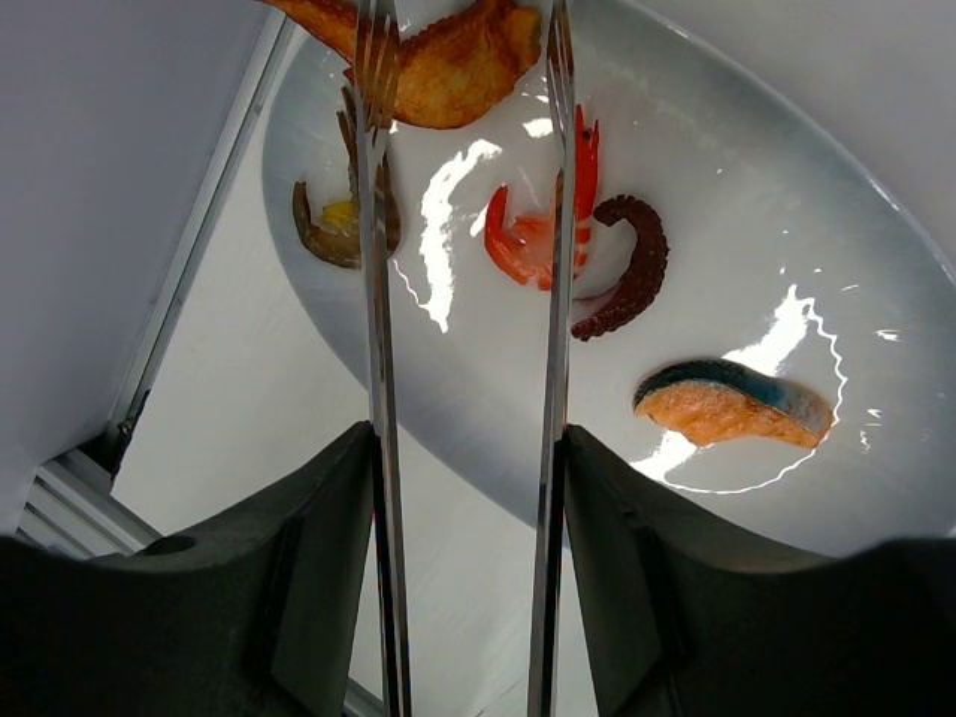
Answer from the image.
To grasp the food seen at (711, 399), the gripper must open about 0.032 m.
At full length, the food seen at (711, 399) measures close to 0.078 m.
